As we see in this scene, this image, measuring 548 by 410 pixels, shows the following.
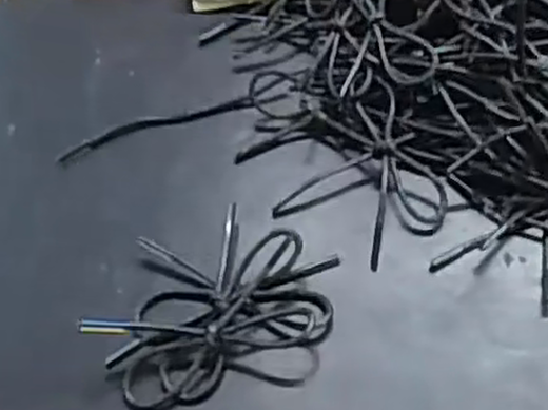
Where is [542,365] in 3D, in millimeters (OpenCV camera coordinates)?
(99, 59, 292)

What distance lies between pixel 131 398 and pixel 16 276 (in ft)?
0.242

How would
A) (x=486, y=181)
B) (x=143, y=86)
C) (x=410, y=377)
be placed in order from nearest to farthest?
1. (x=410, y=377)
2. (x=486, y=181)
3. (x=143, y=86)

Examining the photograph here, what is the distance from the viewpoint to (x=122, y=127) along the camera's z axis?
0.372 meters

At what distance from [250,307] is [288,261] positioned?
0.87 inches

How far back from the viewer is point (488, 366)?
0.293m

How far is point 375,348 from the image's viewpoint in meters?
0.305

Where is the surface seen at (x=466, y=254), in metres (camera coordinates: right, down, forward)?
(0.077, 0.020, 0.322)

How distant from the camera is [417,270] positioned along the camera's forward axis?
1.054ft

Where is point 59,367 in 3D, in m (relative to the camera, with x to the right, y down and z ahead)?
(-0.077, 0.060, 0.309)

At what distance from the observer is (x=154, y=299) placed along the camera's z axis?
32.0 cm

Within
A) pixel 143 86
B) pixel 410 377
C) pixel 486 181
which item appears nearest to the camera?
pixel 410 377

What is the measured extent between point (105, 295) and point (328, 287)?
0.085 meters

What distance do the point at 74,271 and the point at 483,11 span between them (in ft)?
0.651

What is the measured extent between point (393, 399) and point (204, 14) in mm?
209

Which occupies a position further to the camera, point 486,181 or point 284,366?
point 486,181

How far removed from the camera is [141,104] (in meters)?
0.380

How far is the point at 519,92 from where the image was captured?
327 mm

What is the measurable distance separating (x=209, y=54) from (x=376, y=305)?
0.148 meters

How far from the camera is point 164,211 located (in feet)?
1.131

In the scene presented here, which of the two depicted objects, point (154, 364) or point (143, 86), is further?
point (143, 86)

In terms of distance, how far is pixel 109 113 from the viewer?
1.244 feet
